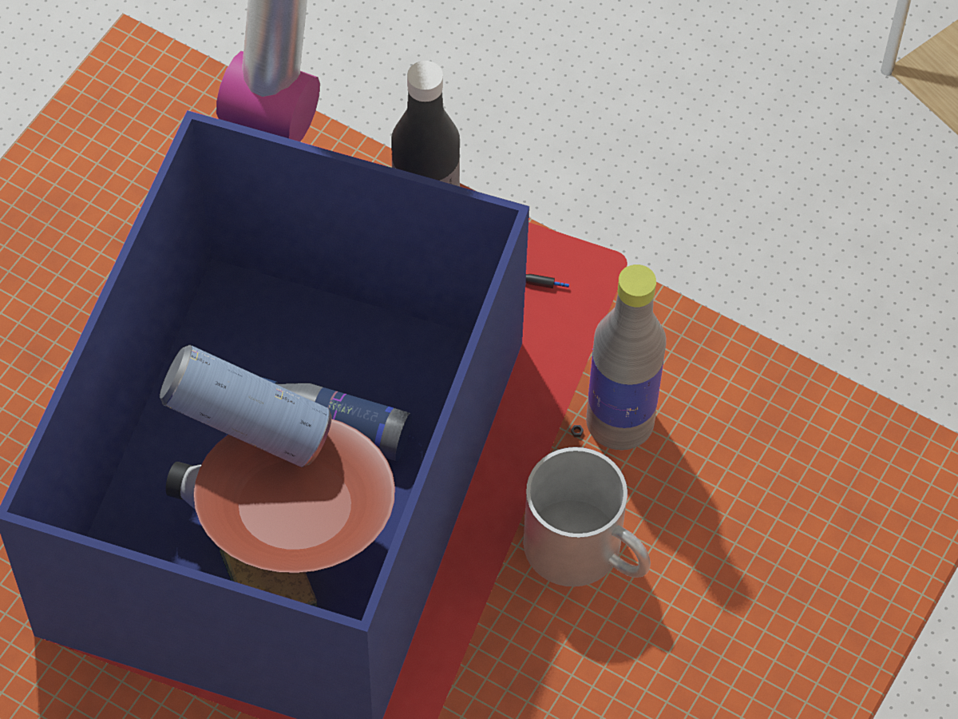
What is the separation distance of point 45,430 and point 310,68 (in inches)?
62.02

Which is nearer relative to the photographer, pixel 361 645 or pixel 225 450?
pixel 361 645

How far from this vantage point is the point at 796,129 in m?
3.47

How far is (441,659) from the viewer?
7.051ft

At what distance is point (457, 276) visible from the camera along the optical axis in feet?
7.32

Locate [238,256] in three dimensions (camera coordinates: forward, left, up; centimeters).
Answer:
(232.1, 21.6, 9.3)

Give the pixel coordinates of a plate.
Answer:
(295, 502)

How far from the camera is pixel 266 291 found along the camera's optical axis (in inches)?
91.51

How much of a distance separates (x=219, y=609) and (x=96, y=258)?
48.7cm

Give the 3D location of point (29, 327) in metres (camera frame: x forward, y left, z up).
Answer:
(2.306, 0.401, 0.029)

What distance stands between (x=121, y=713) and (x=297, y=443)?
0.27m

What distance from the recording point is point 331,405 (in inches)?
87.26

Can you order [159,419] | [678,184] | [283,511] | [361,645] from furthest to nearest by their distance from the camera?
1. [678,184]
2. [159,419]
3. [283,511]
4. [361,645]

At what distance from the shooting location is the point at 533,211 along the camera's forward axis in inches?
133.72

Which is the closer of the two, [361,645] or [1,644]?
[361,645]

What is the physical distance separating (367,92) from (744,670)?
4.999ft

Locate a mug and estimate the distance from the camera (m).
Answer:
[578, 519], 2.212 m

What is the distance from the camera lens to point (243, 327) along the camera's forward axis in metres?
2.31

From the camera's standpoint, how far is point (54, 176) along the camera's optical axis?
7.833 ft
